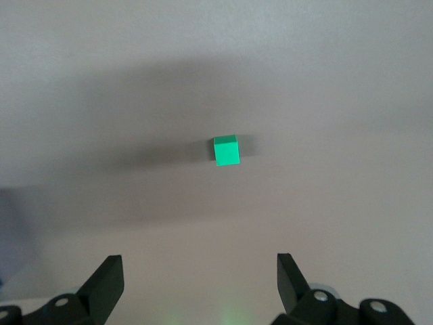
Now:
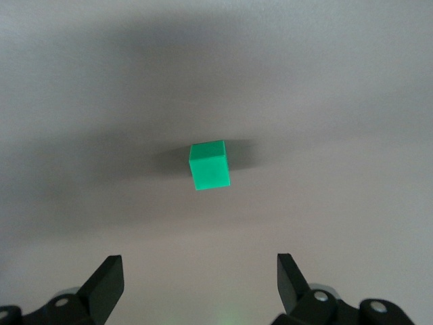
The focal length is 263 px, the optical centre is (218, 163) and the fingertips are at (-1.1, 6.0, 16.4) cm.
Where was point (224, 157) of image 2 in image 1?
[237, 143]
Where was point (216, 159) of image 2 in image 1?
[231, 144]
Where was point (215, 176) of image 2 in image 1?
[230, 156]
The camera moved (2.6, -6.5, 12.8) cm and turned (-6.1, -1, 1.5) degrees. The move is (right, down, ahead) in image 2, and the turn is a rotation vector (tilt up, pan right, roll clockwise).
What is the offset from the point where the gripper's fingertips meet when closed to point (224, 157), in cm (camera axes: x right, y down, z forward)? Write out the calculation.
Same point in image 1: (237, 143)
Lens distortion: small
Corrected for the turn = (237, 143) rotated by (6.1, 1, -1.5) degrees = (241, 114)
Disparity in y = 114 - 157 = -43 px
Pixels from centre = 114 - 163 = -49 px
Depth = (focal length * move down - pixels from centre * move ahead) / disparity = (263 * (-6.5) - (-49) * 12.8) / (-43) = (-1709.5 - (-627.2)) / (-43) = -1082.3 / (-43) = 25.2 cm
Right of the camera = (x - centre x) * depth / focal length = (224 - 218) * 25.2 / 263 = 0.6 cm
Down from the camera = (y - centre y) * depth / focal length = (157 - 163) * 25.2 / 263 = -0.6 cm
Offset = (right, down, depth) - fingertips = (0.6, -0.6, 25.2) - (-1.1, 6.0, 16.4) = (1.7, -6.6, 8.8) cm
Is that point where the fingertips would close? no
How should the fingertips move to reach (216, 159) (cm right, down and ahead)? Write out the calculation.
Same point in image 1: (231, 144)
Lens distortion: small
Corrected for the turn = (231, 144) rotated by (6.1, 1, -1.5) degrees = (235, 115)
Disparity in y = 115 - 159 = -44 px
Pixels from centre = 115 - 163 = -48 px
Depth = (focal length * move down - pixels from centre * move ahead) / disparity = (263 * (-6.5) - (-48) * 12.8) / (-44) = (-1709.5 - (-614.4)) / (-44) = -1095.1 / (-44) = 24.9 cm
Right of the camera = (x - centre x) * depth / focal length = (216 - 218) * 24.9 / 263 = -0.2 cm
Down from the camera = (y - centre y) * depth / focal length = (159 - 163) * 24.9 / 263 = -0.4 cm
Offset = (right, down, depth) - fingertips = (-0.2, -0.4, 24.9) - (-1.1, 6.0, 16.4) = (0.9, -6.4, 8.5) cm
Is that point where the fingertips would close? no
